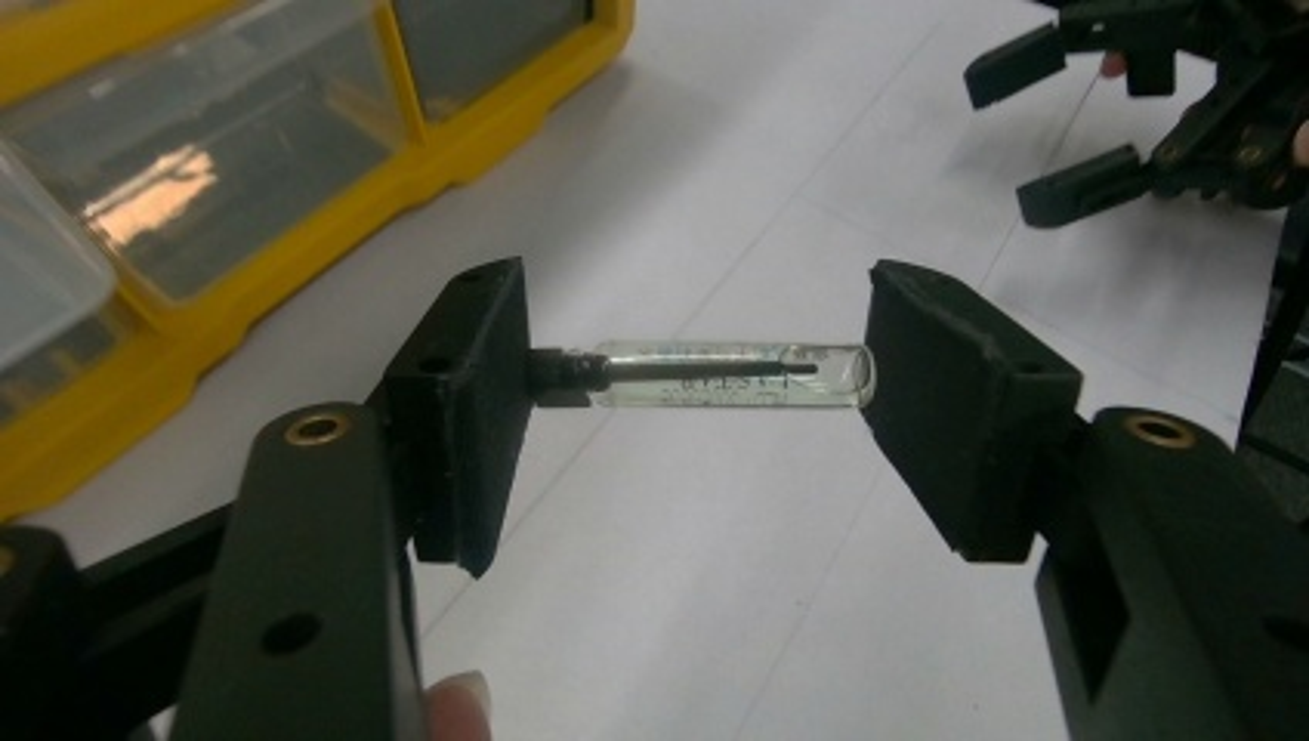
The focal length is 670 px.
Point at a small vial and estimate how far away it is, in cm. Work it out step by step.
Position in the image: (637, 375)
Opposite edges: (566, 373), (872, 373)
Size in pixels = 872 - 566 = 306 px
Actual size ≈ 4.3 cm
Depth = focal length * actual size / size in pixels = 670 * 4.3 / 306 = 9.4 cm
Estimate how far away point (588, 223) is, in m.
0.298
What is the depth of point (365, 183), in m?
0.267
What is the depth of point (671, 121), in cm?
33.9
